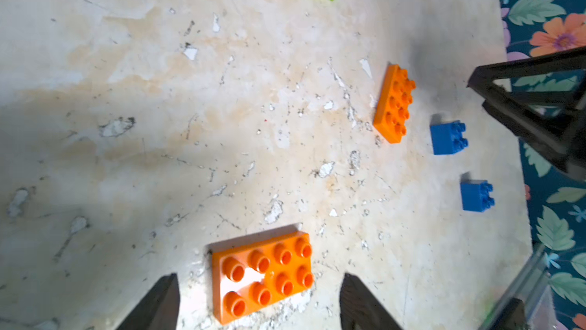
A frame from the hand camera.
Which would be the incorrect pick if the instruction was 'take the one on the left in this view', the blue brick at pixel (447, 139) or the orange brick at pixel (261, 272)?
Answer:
the blue brick
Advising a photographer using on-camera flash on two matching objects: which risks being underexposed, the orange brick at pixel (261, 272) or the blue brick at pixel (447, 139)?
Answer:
the blue brick
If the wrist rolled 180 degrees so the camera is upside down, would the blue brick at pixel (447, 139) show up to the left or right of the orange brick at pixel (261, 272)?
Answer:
left
